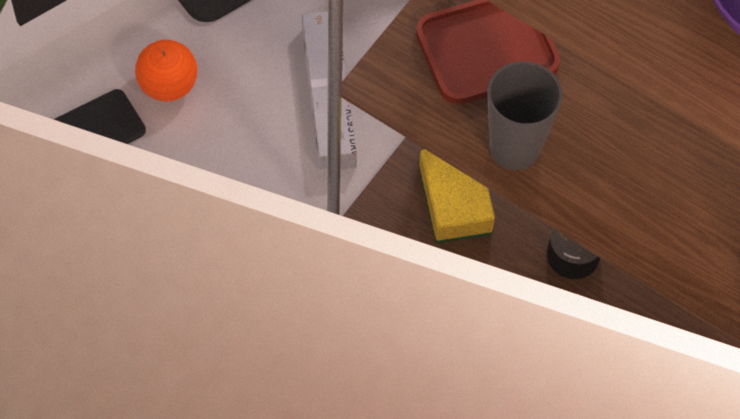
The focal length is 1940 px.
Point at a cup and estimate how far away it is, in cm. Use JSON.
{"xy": [521, 103], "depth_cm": 186.8}
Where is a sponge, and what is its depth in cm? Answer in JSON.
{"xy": [455, 201], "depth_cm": 216.4}
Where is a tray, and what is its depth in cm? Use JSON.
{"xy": [478, 47], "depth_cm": 194.3}
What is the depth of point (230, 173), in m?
2.226
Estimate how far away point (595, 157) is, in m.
1.892
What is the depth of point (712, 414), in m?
1.655
